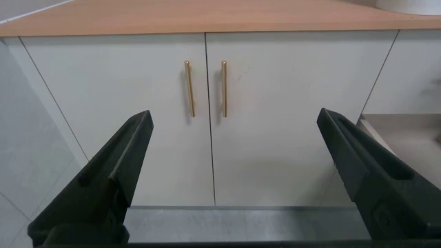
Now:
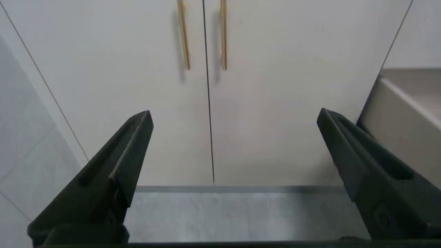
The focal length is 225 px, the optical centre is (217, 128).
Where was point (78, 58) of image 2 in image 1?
[97, 104]
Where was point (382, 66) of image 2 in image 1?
[363, 110]
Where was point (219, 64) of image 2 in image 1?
[220, 110]
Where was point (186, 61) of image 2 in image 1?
[191, 109]
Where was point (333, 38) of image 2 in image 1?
[319, 91]
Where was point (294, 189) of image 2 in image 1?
[289, 208]
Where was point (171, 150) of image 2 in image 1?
[177, 176]
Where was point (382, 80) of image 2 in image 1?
[363, 121]
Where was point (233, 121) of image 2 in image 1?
[233, 154]
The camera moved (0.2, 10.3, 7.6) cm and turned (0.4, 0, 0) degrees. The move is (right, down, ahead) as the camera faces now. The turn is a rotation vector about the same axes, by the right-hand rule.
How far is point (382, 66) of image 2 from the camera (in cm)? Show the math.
In image 1: (363, 110)
Lens distortion: too large to triangulate
Depth by eye ≈ 50.3 cm
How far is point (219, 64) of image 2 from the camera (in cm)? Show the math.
In image 1: (220, 110)
Lens distortion: small
With the camera's turn undone = (220, 110) rotated by (-0.4, 0, 0) degrees = (220, 112)
Disparity in y = 112 - 64 = 48 px
Pixels from centre = 112 - 128 = -16 px
Depth = (focal length · move down - pixels from centre · move ahead) / disparity = (225 · 10.3 - (-16) · 7.6) / 48 = (2317.5 - (-121.6)) / 48 = 2439.1 / 48 = 50.8 cm
